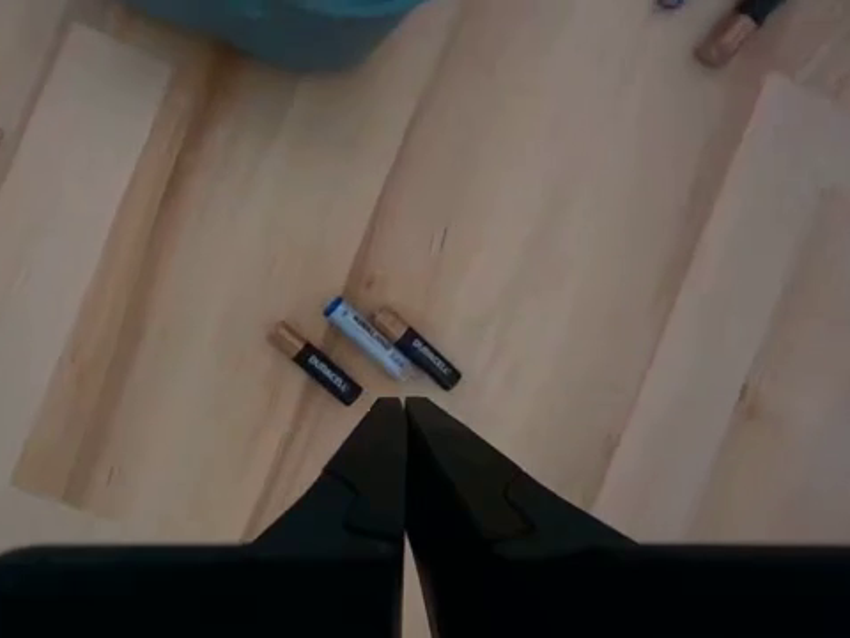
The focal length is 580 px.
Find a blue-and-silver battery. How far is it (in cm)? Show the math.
Location: (347, 319)
Endpoints: (328, 303), (409, 374)
Size in pixels = √((409 − 328)² + (374 − 303)²) = 108 px
Actual size ≈ 4.3 cm
Depth = focal length × actual size / size in pixels = 580 × 4.3 / 108 = 23.1 cm
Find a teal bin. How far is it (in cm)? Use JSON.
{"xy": [303, 34], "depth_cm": 17.3}
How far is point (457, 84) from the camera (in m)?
0.23
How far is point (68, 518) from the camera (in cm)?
22.3
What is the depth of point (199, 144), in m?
0.22
